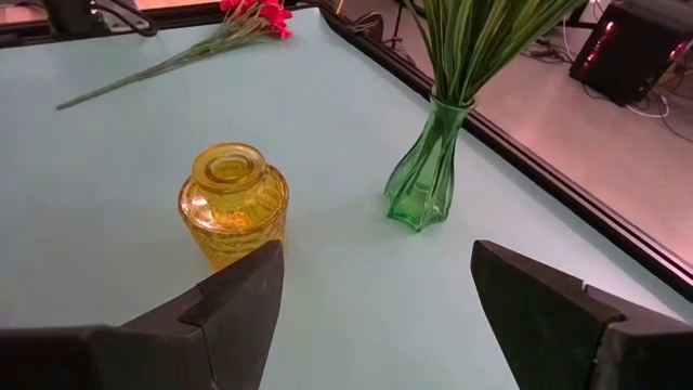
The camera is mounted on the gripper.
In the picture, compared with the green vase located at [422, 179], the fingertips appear lower.
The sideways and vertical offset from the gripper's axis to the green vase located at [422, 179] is 4.8 centimetres right and 3.7 centimetres down.
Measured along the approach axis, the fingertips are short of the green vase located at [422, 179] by 18.9 centimetres.
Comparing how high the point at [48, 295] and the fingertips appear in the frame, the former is lower.
